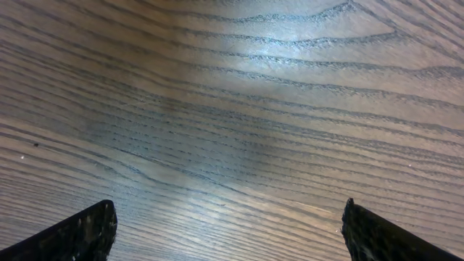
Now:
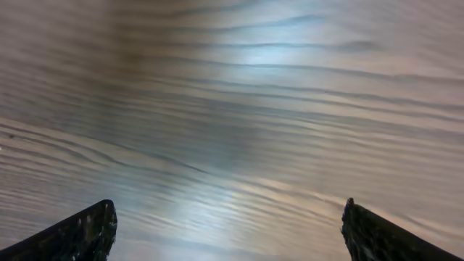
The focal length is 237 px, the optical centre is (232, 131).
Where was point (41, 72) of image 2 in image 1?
[76, 77]
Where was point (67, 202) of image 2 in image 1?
hidden
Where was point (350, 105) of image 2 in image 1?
[404, 133]
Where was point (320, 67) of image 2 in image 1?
[379, 91]
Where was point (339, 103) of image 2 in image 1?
[393, 130]
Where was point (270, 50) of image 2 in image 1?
[330, 70]
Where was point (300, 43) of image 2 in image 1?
[363, 65]
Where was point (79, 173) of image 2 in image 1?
[106, 187]
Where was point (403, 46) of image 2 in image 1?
out of view
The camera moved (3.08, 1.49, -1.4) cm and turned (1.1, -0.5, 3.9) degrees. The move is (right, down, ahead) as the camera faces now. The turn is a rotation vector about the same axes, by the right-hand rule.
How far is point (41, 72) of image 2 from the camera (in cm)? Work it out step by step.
Match in image 1: (76, 77)
Lens distortion: small
Without the rotation = (76, 77) rotated by (-1.1, 0.5, -3.9) degrees = (76, 93)
Disparity in x = 76 − 41 = 35 px
Pixels from centre = 76 − 232 = -156 px
Depth = (focal length × move right − pixels from centre × move ahead) ÷ disparity = (237 × 3.08 − (-156) × (-1.4)) ÷ 35 = (729.96 − 218.4) ÷ 35 = 511.56 ÷ 35 = 14.6 cm
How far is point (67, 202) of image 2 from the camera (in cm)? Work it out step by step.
Match in image 1: hidden, so can't triangulate
Depth by eye ≈ 17.1 cm
